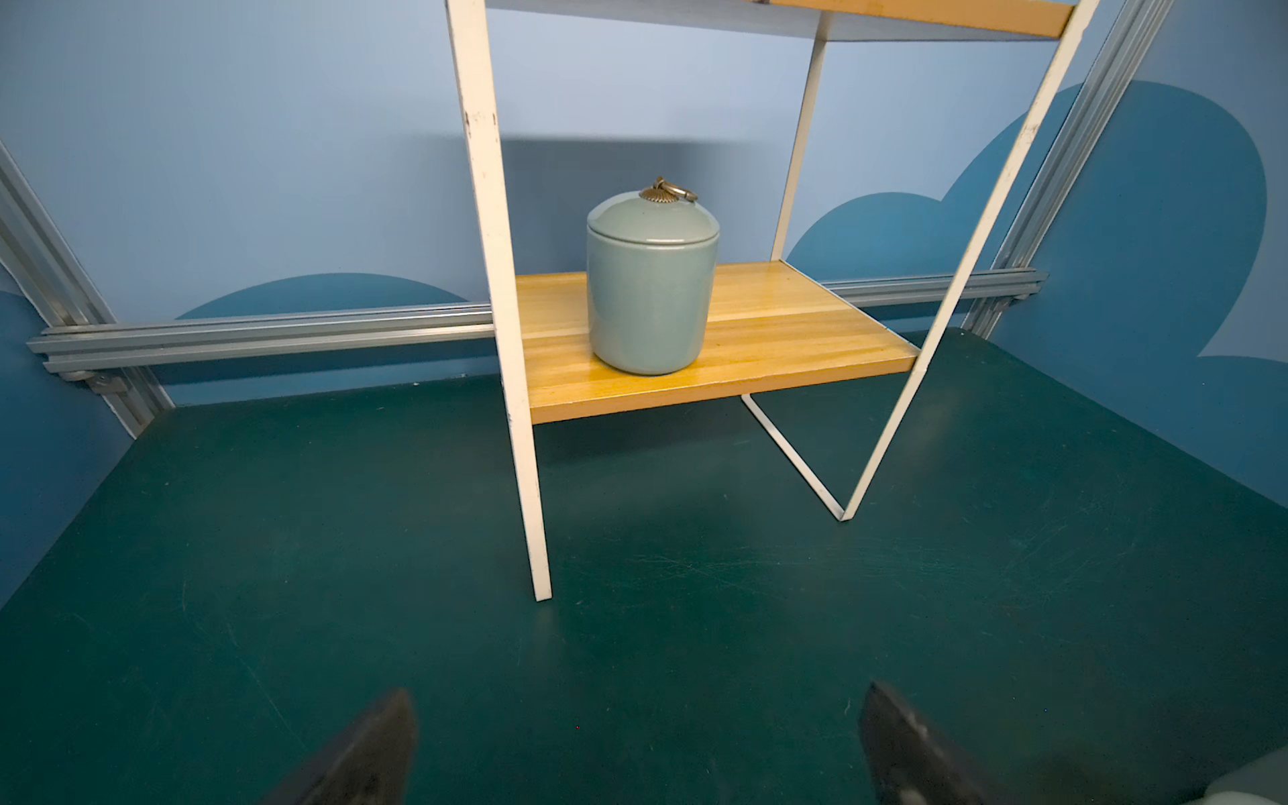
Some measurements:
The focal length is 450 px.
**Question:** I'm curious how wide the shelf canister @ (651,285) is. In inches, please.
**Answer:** 2.7 inches.

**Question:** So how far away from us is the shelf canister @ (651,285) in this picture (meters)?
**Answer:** 0.232 meters.

